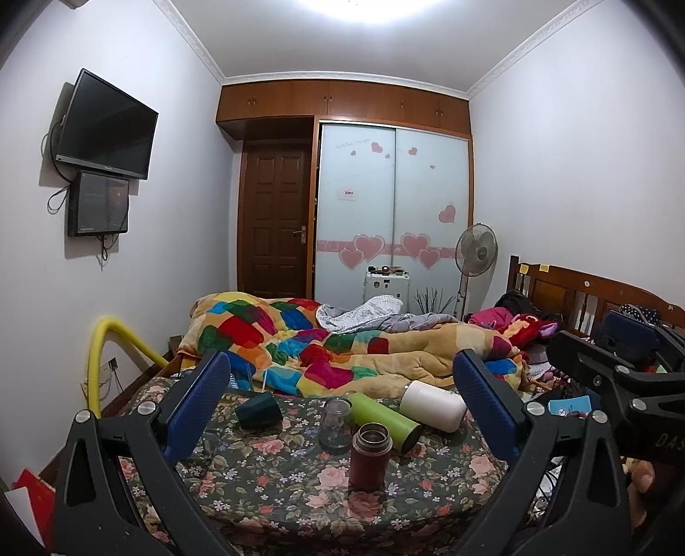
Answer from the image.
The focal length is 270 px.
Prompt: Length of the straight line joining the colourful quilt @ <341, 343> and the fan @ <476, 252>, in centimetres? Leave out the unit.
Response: 142.6

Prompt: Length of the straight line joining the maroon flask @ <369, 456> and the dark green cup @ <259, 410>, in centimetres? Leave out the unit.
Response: 25.3

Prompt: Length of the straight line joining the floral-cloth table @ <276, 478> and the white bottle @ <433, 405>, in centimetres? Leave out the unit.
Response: 33.1

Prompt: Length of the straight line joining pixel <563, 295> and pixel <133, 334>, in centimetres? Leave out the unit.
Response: 247.3

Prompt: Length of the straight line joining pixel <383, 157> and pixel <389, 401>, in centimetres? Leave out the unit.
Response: 223.6

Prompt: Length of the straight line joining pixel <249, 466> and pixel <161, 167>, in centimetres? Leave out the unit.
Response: 188.1

